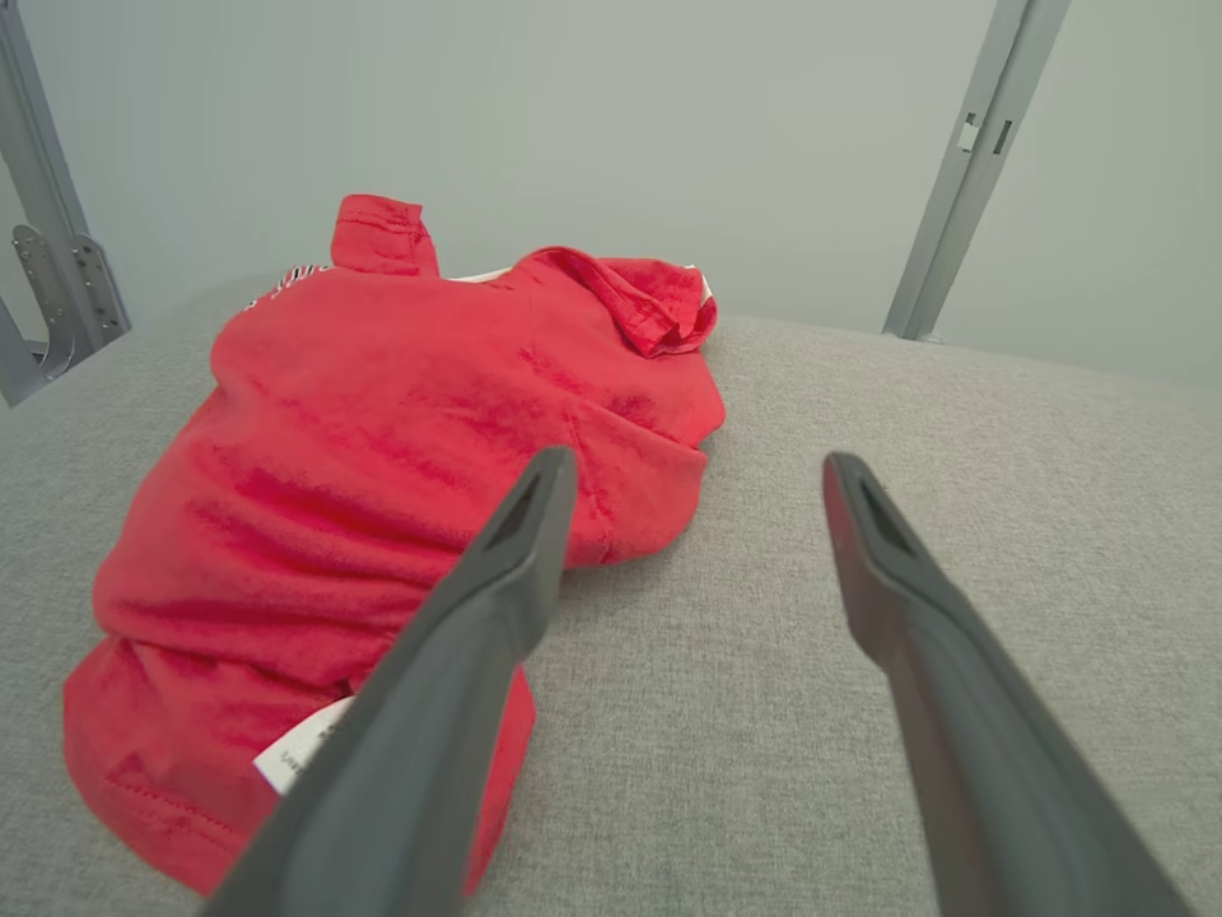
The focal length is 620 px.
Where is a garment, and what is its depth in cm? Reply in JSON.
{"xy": [376, 511], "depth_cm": 17.1}
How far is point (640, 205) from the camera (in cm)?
67.7
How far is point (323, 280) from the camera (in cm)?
22.4
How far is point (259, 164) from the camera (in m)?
0.64
